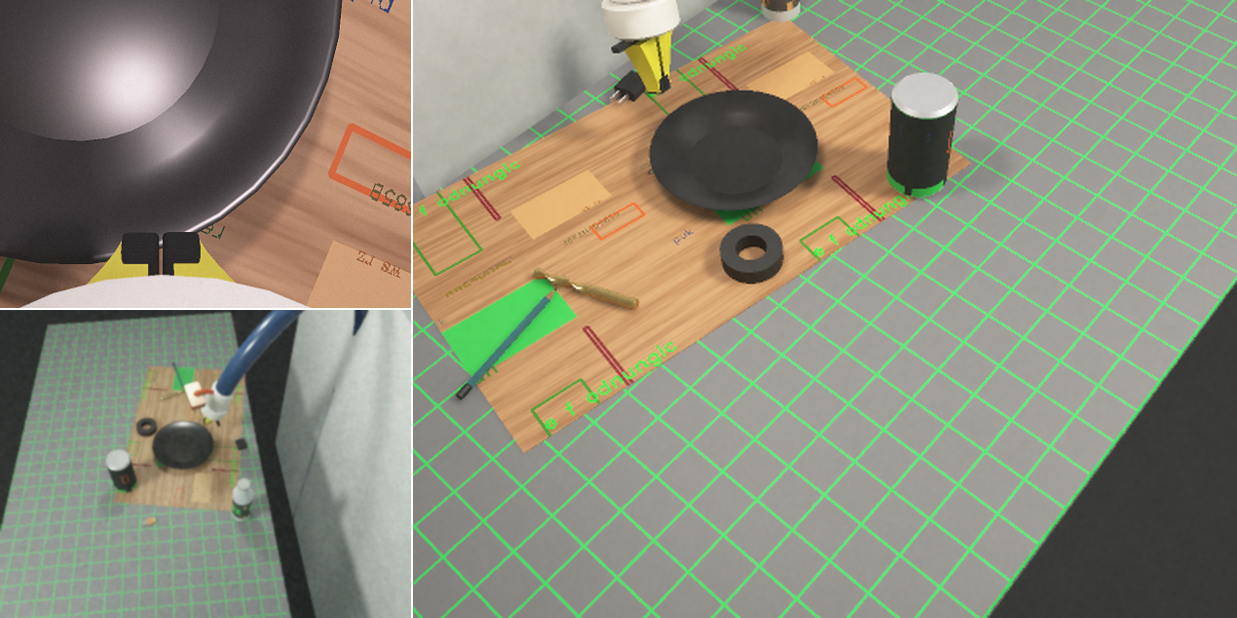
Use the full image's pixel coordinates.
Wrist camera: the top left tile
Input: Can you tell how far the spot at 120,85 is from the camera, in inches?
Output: 8.6 inches.
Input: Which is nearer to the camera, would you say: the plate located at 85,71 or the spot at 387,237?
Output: The plate located at 85,71.
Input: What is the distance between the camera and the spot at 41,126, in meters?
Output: 0.210 meters.
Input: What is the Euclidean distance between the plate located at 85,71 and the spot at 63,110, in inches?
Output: 0.6 inches.
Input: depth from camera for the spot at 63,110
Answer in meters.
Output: 0.212 meters.
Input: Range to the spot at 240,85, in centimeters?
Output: 22.6 centimeters.
